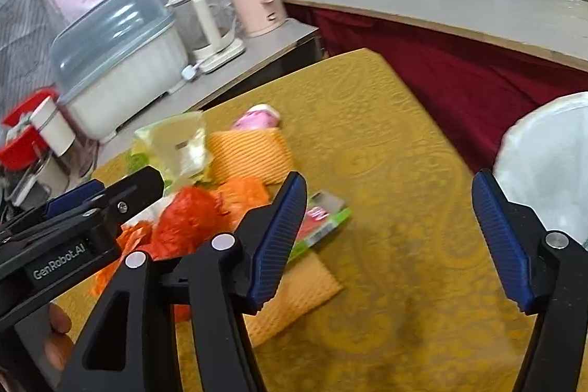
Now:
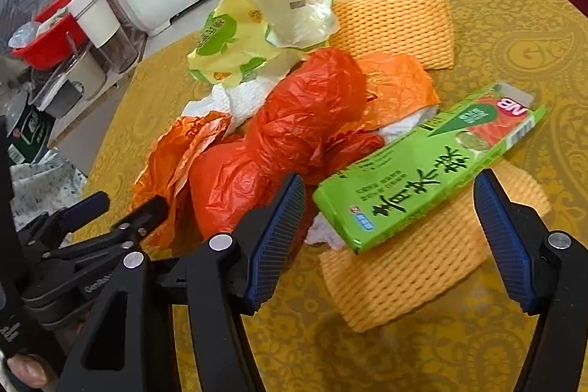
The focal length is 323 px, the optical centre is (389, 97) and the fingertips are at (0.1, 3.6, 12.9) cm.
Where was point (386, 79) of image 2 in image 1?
[237, 198]
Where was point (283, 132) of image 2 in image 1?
[169, 239]
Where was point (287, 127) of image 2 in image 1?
[170, 236]
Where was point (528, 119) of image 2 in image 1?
[327, 222]
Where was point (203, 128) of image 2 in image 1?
[133, 233]
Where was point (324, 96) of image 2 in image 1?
[186, 218]
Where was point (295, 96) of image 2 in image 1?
[170, 218]
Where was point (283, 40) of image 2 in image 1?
[174, 172]
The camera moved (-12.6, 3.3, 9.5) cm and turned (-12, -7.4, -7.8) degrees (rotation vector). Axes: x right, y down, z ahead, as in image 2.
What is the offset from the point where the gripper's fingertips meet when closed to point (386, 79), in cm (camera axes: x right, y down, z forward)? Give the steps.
In image 1: (237, 198)
Lens distortion: too large to triangulate
Estimated depth ≈ 23.8 cm
Right of the camera = (x - centre x) × depth / focal length = (386 - 389) × 23.8 / 323 = -0.2 cm
Down from the camera = (y - centre y) × depth / focal length = (79 - 97) × 23.8 / 323 = -1.3 cm
From the fingertips = (right, down, depth) - fingertips = (-0.2, -1.3, 23.8) - (0.1, 3.6, 12.9) = (-0.3, -4.9, 10.9) cm
If I closed now, would that point be between the fingertips? no
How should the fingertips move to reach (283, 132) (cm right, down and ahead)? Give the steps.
In image 1: (169, 239)
Lens distortion: too large to triangulate
Estimated depth ≈ 17.7 cm
Right of the camera ≈ -6.0 cm
Down from the camera ≈ 2.0 cm
From the fingertips = (right, down, depth) - fingertips = (-6.0, 2.0, 17.7) - (0.1, 3.6, 12.9) = (-6.1, -1.6, 4.8) cm
If I closed now, would that point be between the fingertips? no
